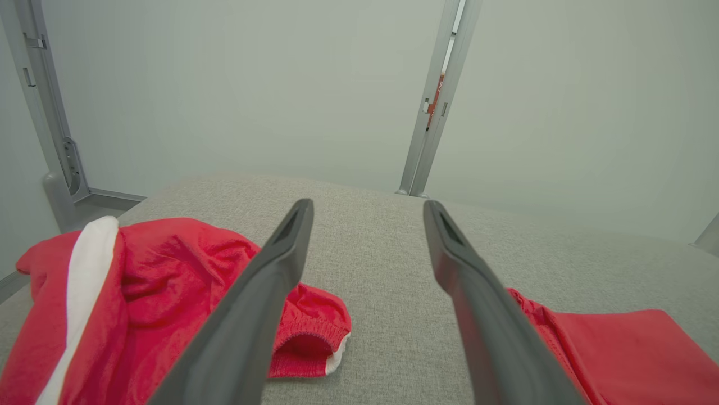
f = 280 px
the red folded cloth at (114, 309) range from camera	17 cm.
